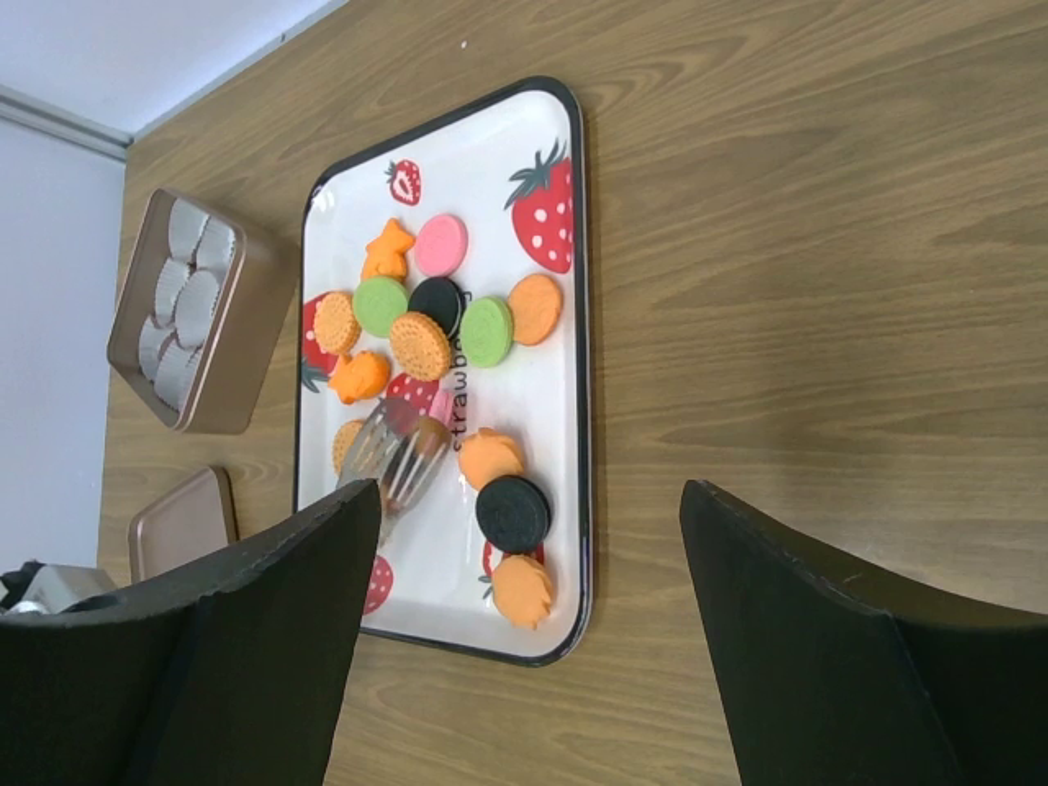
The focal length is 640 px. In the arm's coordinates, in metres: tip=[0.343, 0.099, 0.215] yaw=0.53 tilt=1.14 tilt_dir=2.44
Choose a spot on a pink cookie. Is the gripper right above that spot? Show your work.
Pink cookie: pixel (436, 403)
Going straight down, the gripper lands at: (769, 476)
Gap right in the picture ≈ -0.217 m
Gap up in the picture ≈ 0.051 m
Picture right, in the arm's axes = (cos(yaw), sin(yaw)) = (cos(0.53), sin(0.53)) = (0.863, 0.506)
Picture up, in the arm's axes = (-sin(yaw), cos(yaw)) = (-0.506, 0.863)
Move = gap right × picture right + gap up × picture up = -0.217 × (0.863, 0.506) + 0.051 × (-0.506, 0.863) = (-0.213, -0.066) m
Goal = tip + move = (0.343, 0.099) + (-0.213, -0.066) = (0.130, 0.033) m
Distance to move = √((-0.213)² + (-0.066)²) = 0.223 m
Lined up (within 0.02 m)? 0.223 ≥ 0.02, so no
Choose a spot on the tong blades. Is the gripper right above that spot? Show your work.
Tong blades: pixel (390, 459)
Going straight down, the gripper lands at: (769, 476)
Gap right in the picture ≈ -0.259 m
Gap up in the picture ≈ 0.014 m
Picture right, in the arm's axes = (cos(yaw), sin(yaw)) = (cos(0.53), sin(0.53)) = (0.863, 0.506)
Picture up, in the arm's axes = (-sin(yaw), cos(yaw)) = (-0.506, 0.863)
Move = gap right × picture right + gap up × picture up = -0.259 × (0.863, 0.506) + 0.014 × (-0.506, 0.863) = (-0.231, -0.119) m
Goal = tip + move = (0.343, 0.099) + (-0.231, -0.119) = (0.112, -0.020) m
Distance to move = √((-0.231)² + (-0.119)²) = 0.260 m
Lined up (within 0.02 m)? 0.260 ≥ 0.02, so no
